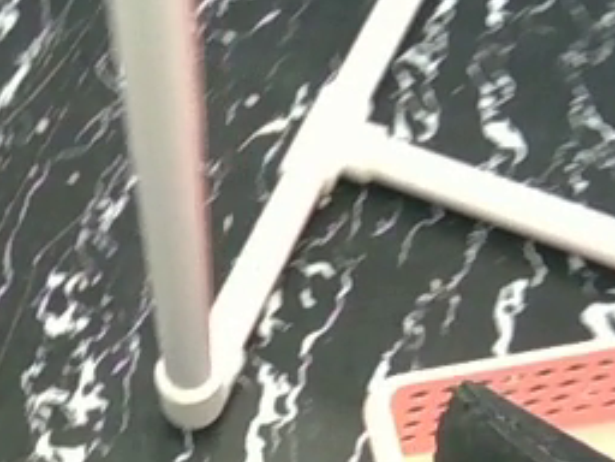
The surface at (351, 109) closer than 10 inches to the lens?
No

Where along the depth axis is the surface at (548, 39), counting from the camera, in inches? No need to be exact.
About 28 inches.

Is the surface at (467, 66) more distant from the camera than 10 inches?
Yes

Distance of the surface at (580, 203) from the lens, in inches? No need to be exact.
About 25 inches.

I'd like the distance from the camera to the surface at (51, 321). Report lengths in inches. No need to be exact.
About 23 inches.

